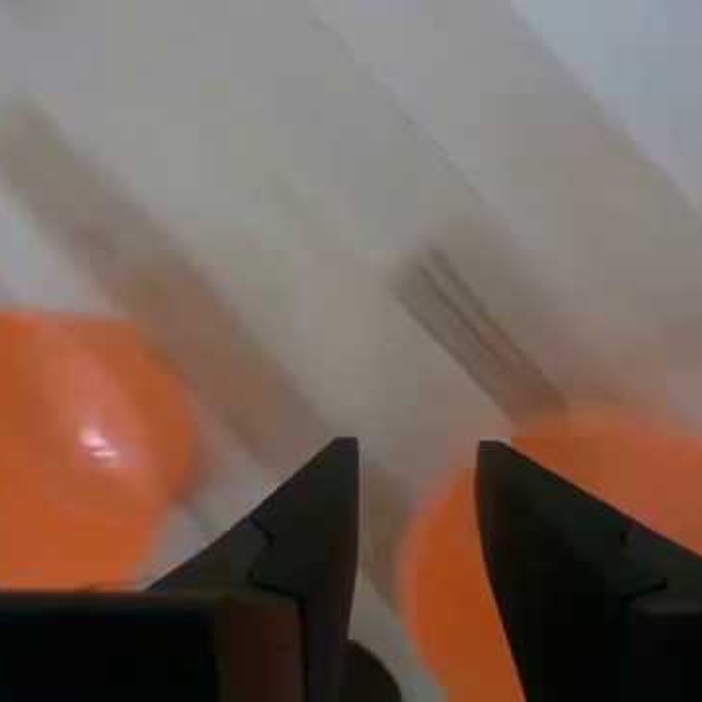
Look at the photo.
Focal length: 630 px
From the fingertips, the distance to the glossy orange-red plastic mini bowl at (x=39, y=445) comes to 241 mm.
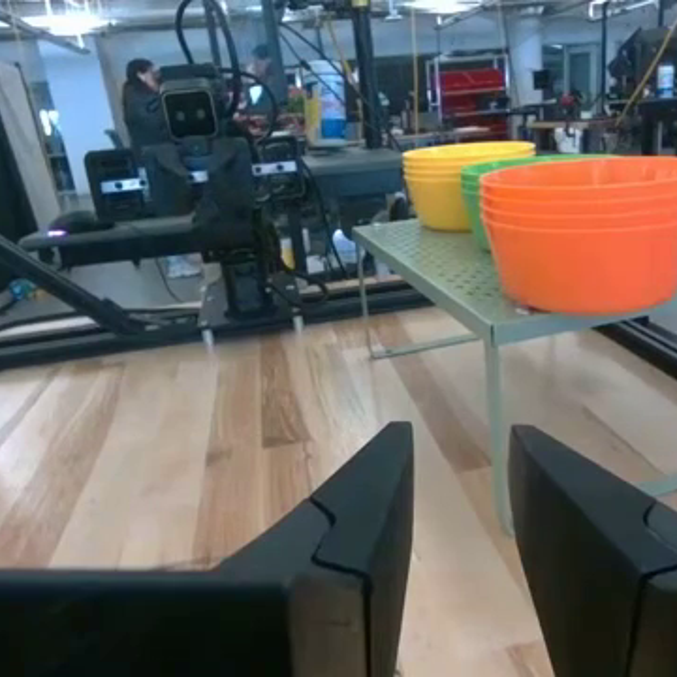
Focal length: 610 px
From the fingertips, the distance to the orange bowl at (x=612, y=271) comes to 207 mm.
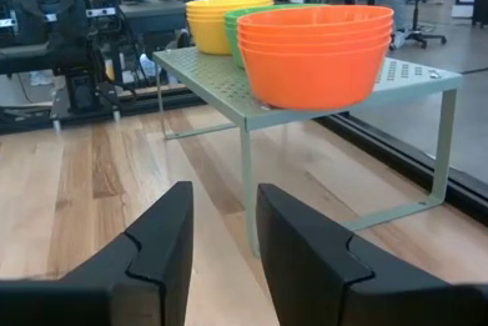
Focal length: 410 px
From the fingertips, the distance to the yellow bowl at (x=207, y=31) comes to 444 mm.
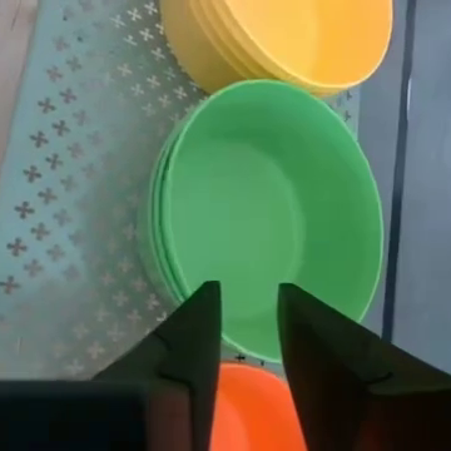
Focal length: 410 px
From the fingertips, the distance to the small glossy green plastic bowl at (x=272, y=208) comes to 117 mm.
